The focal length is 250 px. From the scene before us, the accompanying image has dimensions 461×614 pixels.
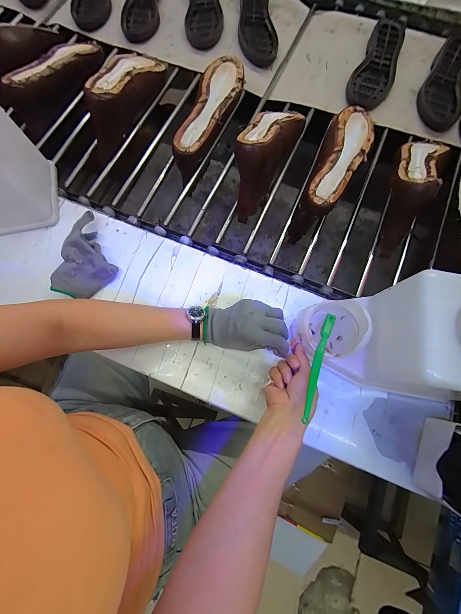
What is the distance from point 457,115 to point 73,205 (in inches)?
33.86

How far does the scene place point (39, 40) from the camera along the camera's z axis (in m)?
0.58

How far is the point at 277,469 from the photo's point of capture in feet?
0.88

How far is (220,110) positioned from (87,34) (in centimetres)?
47.0

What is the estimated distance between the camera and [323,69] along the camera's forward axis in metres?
0.63

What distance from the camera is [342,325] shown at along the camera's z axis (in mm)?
389

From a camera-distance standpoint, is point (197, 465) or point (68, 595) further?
point (197, 465)

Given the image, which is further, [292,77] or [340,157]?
[292,77]

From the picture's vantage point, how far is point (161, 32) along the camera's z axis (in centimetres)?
64.1

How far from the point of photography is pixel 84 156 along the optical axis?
55.4 cm

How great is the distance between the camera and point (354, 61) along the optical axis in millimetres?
627

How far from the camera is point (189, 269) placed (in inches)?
17.66

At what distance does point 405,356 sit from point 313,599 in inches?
47.81

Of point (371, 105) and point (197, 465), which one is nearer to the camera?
point (197, 465)

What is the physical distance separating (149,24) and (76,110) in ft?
1.08

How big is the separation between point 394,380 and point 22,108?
85.3cm

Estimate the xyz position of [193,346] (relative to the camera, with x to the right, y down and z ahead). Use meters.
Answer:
(-0.061, 0.065, 0.413)

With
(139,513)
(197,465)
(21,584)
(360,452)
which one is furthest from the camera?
(197,465)

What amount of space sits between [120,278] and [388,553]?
3.482ft

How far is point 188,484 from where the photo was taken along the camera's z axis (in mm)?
427

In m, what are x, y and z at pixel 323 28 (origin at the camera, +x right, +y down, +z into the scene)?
(0.250, -0.746, 0.677)

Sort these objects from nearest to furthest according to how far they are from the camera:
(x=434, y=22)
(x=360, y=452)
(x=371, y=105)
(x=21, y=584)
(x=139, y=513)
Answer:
(x=21, y=584)
(x=139, y=513)
(x=360, y=452)
(x=371, y=105)
(x=434, y=22)

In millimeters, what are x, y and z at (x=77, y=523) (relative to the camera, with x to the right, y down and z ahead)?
(-106, 151, 175)
